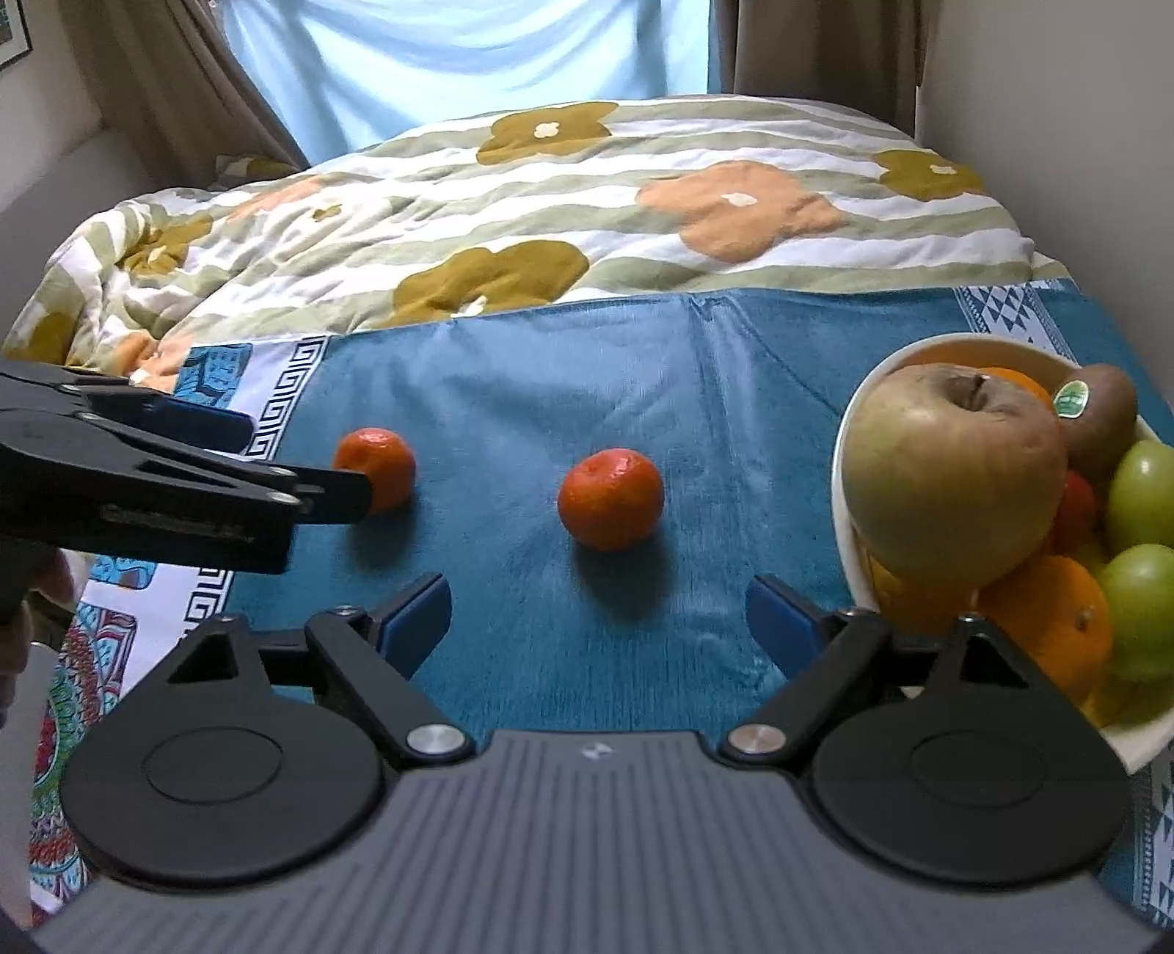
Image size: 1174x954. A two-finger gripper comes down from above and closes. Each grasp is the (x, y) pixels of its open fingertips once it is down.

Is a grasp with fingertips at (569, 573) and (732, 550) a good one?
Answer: No

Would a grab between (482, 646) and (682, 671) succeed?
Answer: No

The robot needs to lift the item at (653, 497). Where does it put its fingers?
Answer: [[535, 528], [690, 502]]

